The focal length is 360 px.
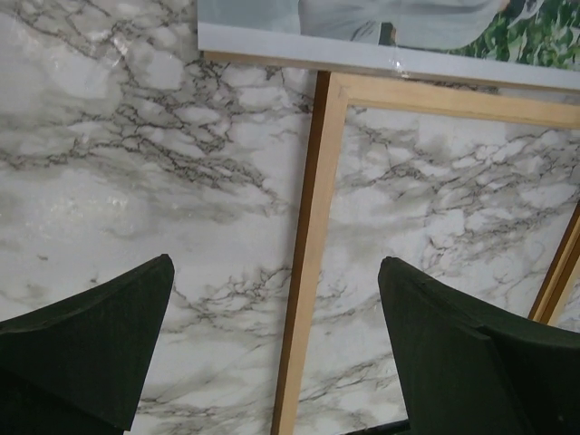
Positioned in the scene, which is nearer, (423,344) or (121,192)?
(423,344)

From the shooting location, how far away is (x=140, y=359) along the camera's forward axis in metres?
0.116

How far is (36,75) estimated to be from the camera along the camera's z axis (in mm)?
187

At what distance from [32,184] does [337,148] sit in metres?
0.188

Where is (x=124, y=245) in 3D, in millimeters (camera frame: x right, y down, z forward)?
(-113, 16, 238)

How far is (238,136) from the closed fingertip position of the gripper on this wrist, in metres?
0.117

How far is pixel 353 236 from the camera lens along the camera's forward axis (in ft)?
0.969

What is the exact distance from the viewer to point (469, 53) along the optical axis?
257 millimetres

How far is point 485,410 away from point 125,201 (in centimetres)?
22.0

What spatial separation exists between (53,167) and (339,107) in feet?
0.578

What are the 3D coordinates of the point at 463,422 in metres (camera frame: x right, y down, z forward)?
(0.039, 0.046, 0.080)

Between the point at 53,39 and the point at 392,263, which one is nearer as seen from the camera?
the point at 392,263

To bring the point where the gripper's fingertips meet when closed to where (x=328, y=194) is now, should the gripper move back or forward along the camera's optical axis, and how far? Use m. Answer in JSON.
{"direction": "forward", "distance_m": 0.100}

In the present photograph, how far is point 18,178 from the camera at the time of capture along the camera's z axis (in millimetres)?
203

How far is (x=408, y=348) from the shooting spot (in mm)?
113

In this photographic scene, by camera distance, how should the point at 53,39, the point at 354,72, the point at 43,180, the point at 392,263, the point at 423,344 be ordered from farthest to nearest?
1. the point at 354,72
2. the point at 43,180
3. the point at 53,39
4. the point at 392,263
5. the point at 423,344

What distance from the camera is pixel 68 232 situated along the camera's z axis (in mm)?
223

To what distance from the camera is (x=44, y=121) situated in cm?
19.6

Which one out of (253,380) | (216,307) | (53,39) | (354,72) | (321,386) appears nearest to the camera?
(53,39)

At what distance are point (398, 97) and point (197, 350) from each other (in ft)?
0.809

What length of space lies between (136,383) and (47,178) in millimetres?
155

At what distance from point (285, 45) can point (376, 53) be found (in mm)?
63

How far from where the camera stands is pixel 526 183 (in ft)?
1.106

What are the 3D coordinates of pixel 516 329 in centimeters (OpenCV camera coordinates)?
(4.6, 2.2, 7.3)

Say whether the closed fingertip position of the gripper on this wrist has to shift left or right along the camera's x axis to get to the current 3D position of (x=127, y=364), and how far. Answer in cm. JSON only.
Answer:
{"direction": "left", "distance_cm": 4.4}

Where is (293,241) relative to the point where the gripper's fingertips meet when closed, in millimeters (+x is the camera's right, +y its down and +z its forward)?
(7, -3, 129)

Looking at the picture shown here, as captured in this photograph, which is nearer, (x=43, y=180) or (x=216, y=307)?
(x=43, y=180)
